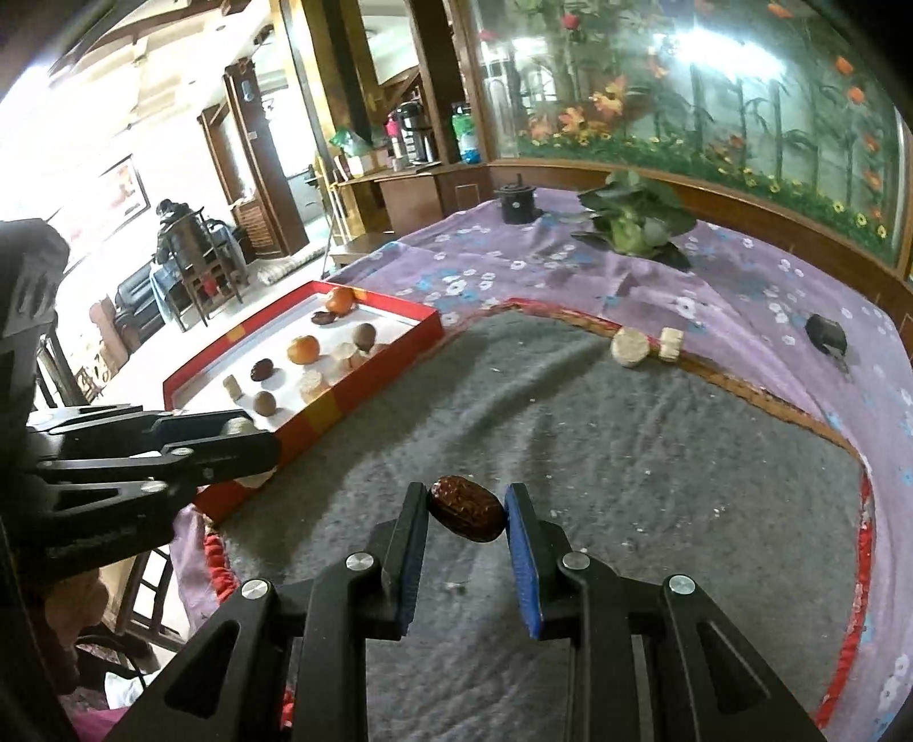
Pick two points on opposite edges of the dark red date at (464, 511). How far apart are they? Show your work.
Real span ≈ 1.9 cm
Opposite edges: (452, 532), (481, 485)
Span in pixels = sqrt((481 - 452)^2 + (532 - 485)^2) = 55 px
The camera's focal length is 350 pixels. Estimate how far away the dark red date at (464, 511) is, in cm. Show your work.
Depth = focal length * real span / span in pixels = 350 * 1.9 / 55 = 12.1 cm
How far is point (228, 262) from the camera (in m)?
2.65
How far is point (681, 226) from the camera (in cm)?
31.0
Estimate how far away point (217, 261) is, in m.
2.42
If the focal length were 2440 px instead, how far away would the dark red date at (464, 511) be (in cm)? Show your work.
Depth = focal length * real span / span in pixels = 2440 * 1.9 / 55 = 84.3 cm
